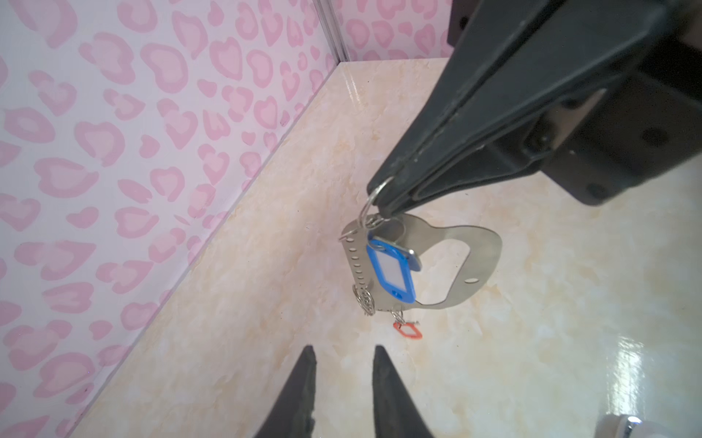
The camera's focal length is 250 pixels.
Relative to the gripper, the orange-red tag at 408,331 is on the right.
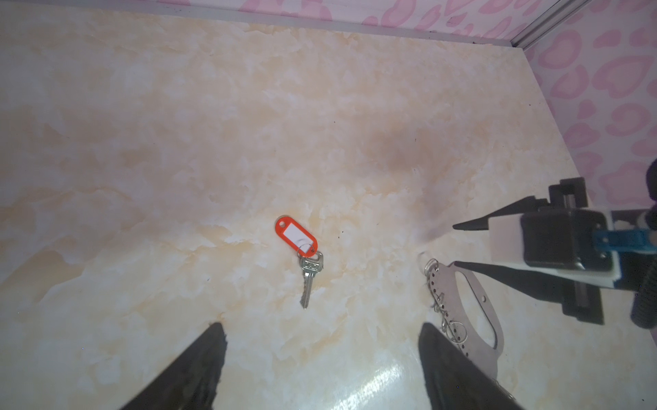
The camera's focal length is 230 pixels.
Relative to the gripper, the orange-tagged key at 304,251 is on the left.
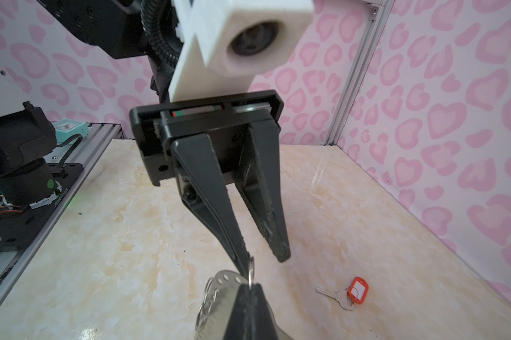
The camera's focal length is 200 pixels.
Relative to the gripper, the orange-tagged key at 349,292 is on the right.
